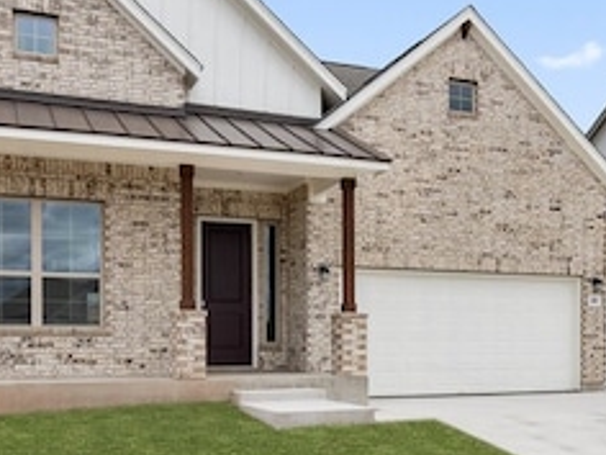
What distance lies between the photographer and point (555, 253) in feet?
53.7

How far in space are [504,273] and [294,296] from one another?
4493mm

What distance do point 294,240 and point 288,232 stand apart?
293 millimetres

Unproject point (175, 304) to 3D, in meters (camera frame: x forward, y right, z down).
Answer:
(12.92, -2.06, 1.29)

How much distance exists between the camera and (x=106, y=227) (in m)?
12.8

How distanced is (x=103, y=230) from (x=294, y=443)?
210 inches

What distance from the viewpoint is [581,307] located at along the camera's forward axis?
54.1 ft

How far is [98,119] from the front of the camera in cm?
1235

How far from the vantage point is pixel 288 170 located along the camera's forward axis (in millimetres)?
12971

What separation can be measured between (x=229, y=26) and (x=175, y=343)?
21.0 feet

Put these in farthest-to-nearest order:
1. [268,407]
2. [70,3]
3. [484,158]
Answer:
[484,158] → [70,3] → [268,407]

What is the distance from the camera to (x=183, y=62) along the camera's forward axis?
13861 mm

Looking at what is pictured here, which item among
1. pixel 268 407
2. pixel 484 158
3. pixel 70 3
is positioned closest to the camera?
pixel 268 407

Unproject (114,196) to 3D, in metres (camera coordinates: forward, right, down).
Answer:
(12.88, -2.98, -0.43)

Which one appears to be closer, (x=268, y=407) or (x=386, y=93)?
(x=268, y=407)

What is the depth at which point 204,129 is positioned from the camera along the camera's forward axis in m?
12.9

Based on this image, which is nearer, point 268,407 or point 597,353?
point 268,407

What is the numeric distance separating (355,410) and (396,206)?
18.5 ft

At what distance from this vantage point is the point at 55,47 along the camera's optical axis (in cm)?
1333

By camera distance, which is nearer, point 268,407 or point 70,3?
point 268,407

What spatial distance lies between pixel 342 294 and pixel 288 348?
1.89 meters

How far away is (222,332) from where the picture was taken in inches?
561

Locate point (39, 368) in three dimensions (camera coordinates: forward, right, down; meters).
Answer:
(12.14, -4.05, 2.20)
